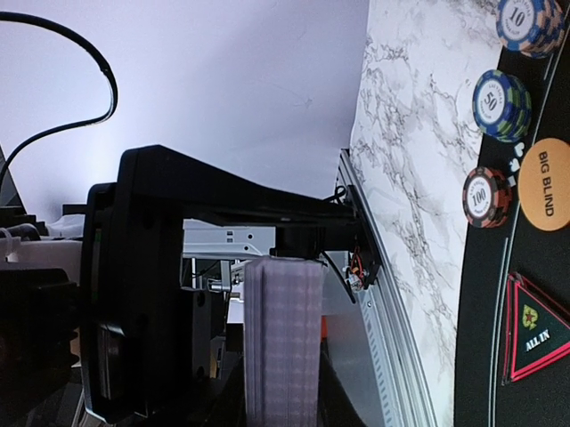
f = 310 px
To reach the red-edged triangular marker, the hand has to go right.
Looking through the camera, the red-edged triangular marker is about 4.7in away.
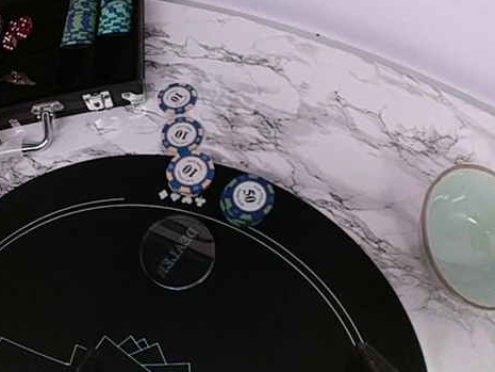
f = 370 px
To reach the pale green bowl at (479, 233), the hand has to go right.
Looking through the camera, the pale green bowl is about 10.3in away.
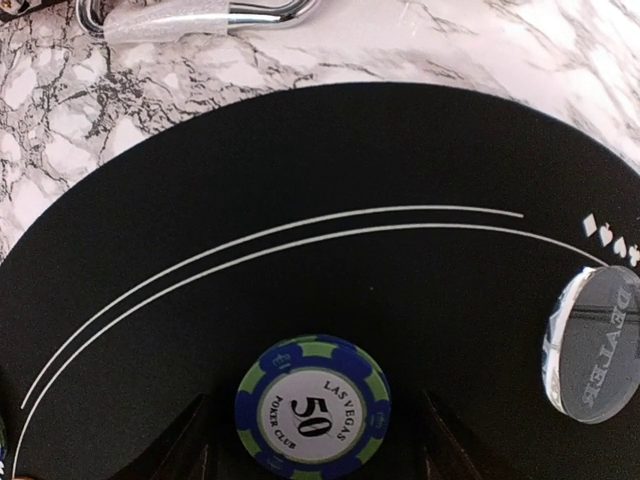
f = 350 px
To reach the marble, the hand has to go left.
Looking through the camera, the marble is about 4.3in away.
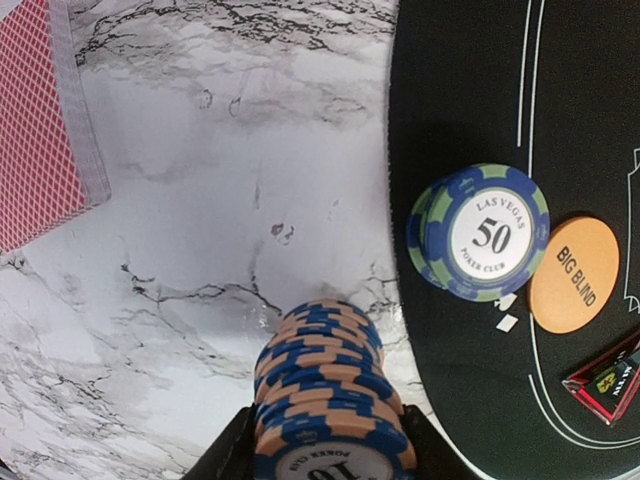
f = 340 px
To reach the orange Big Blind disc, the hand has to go right.
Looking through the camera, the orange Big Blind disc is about 4.3in away.
